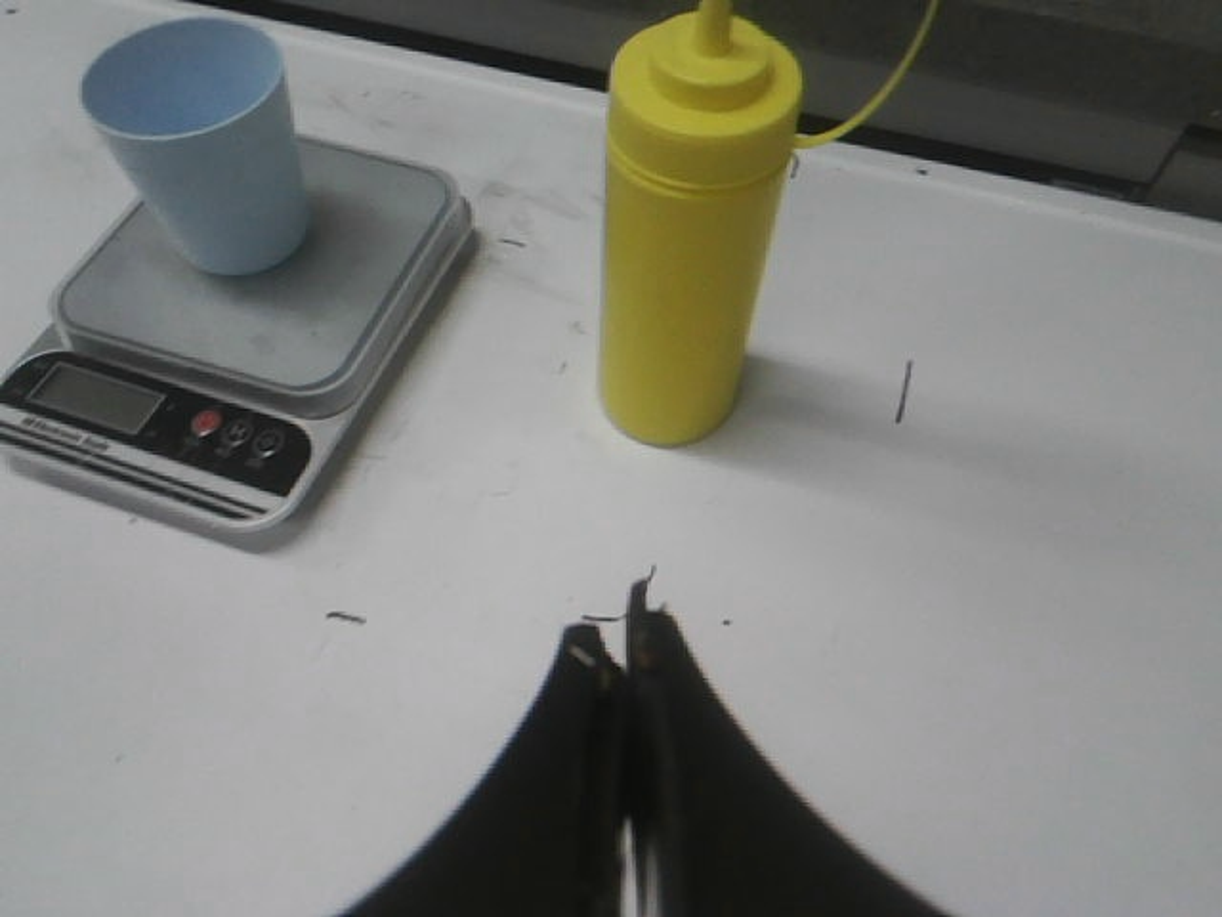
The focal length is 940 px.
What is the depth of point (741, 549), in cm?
38.9
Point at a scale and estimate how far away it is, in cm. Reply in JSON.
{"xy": [188, 396], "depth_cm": 39.9}
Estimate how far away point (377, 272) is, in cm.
42.1
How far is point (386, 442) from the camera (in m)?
0.413
